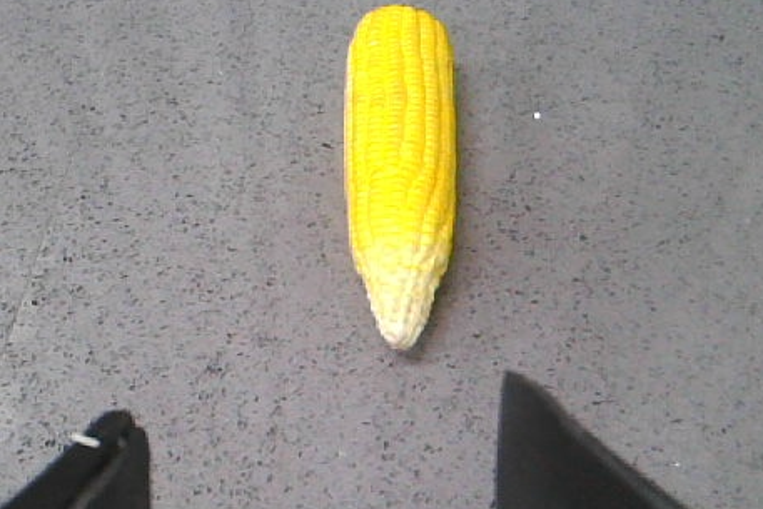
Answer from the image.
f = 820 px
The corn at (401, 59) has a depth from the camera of 36.7 centimetres.
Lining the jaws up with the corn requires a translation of 3.5 centimetres right and 1.7 centimetres up.
